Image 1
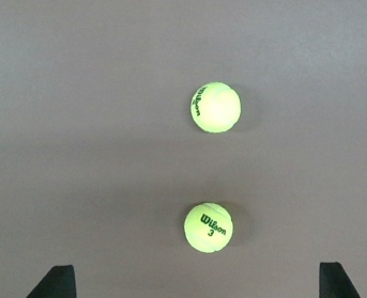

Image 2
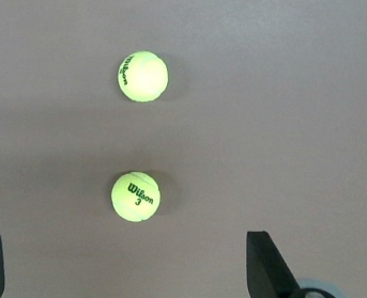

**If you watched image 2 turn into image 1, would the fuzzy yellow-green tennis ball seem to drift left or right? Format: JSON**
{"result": "right"}

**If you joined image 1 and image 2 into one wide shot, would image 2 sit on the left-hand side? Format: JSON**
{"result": "no"}

